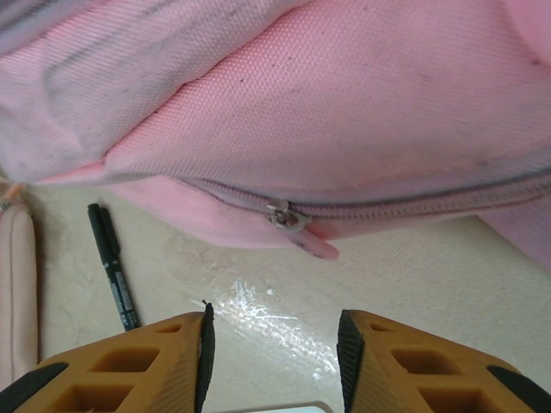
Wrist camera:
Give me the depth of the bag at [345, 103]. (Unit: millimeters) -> Depth: 76 mm.
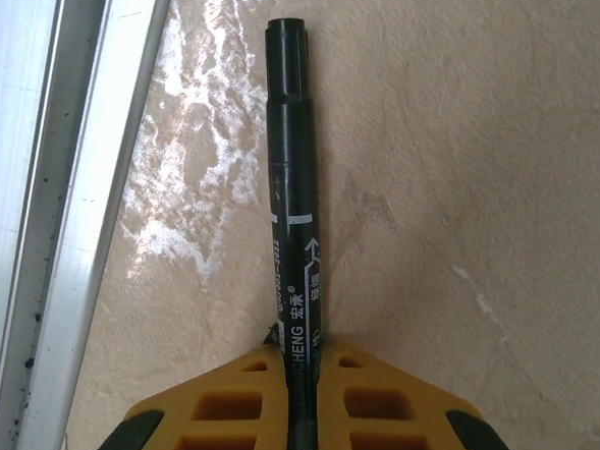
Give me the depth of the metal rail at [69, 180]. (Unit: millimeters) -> Depth: 86 mm.
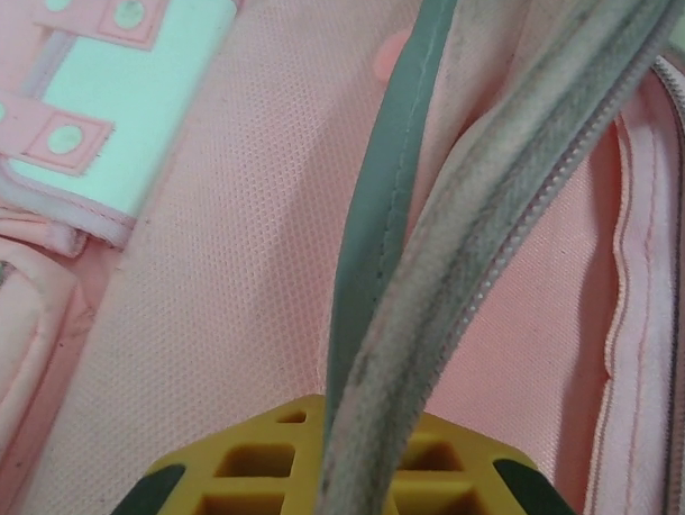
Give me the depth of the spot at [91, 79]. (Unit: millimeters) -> Depth: 162 mm.
